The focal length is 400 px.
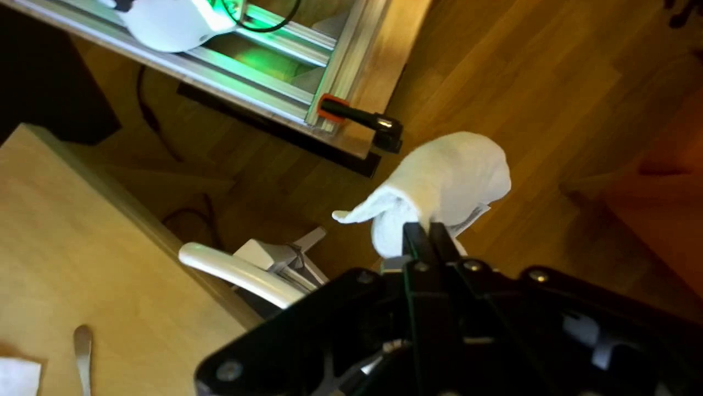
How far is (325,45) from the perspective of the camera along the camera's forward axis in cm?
50.0

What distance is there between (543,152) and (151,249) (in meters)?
1.126

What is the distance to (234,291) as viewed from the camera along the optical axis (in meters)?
0.601

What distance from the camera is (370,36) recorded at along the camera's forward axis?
1.633 feet

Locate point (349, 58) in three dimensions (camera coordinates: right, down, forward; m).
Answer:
(-0.007, -0.176, 0.499)

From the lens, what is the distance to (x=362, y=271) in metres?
0.121

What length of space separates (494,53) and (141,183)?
1034mm

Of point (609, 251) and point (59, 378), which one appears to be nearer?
point (59, 378)

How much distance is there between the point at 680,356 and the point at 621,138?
1385 millimetres

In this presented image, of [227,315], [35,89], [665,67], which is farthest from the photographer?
[665,67]

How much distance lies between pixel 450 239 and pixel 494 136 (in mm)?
1182

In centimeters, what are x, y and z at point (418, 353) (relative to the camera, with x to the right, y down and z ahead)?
(1.3, 3.1, 8.3)

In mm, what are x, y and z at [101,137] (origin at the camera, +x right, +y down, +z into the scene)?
(-774, -192, 1236)

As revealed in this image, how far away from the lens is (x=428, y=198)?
0.169 m

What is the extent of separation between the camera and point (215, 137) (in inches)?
50.21

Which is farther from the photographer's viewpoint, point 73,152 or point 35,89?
point 35,89

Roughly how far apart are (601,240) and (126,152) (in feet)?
5.010

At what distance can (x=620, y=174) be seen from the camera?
38.17 inches

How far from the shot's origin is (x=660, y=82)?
121.8 cm

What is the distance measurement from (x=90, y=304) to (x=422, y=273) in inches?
22.90

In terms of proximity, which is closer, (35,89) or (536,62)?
(35,89)

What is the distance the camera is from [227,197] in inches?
50.52

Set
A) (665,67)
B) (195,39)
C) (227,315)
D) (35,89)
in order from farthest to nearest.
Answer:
(665,67) > (35,89) > (227,315) > (195,39)
